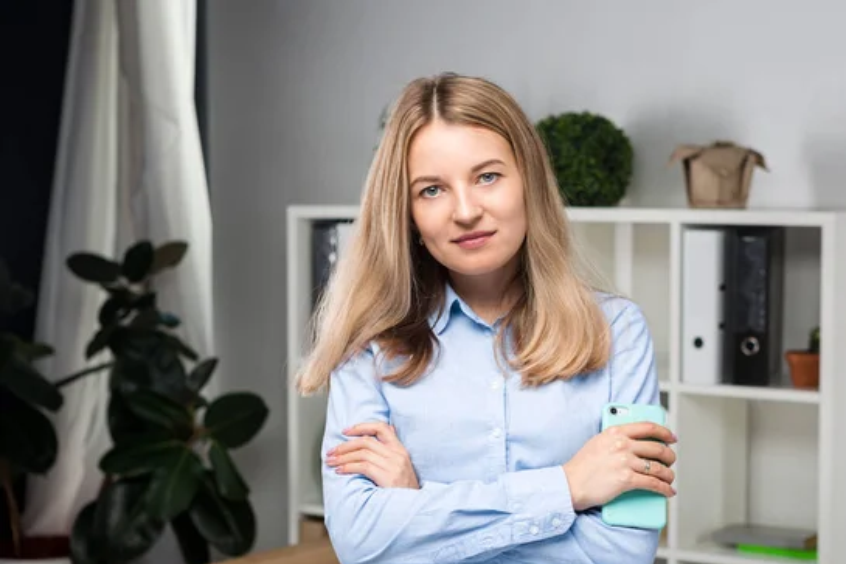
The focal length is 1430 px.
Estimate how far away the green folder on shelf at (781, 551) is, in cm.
331.6
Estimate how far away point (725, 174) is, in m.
3.311
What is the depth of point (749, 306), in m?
3.281
